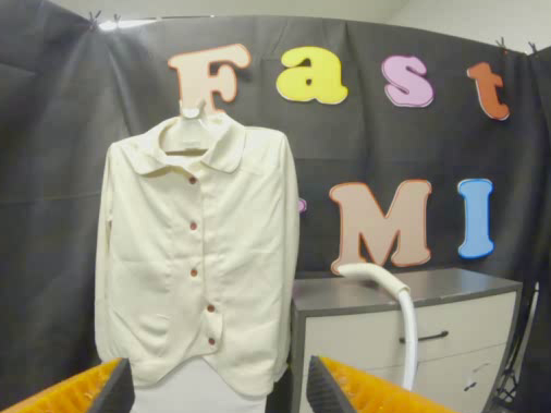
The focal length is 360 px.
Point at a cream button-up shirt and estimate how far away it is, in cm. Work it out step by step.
Pixel: (200, 213)
Opposite edges: (97, 242), (295, 260)
Apparent span = sqrt((295 - 97)**2 + (260 - 242)**2) = 199 px
Actual span ~ 41.5 cm
Distance = focal length * actual span / apparent span = 360 * 41.5 / 199 = 75.1 cm
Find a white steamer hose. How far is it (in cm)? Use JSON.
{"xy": [355, 270], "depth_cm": 80.1}
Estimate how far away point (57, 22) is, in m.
0.803
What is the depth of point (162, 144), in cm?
74.2
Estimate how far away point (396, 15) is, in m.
2.108
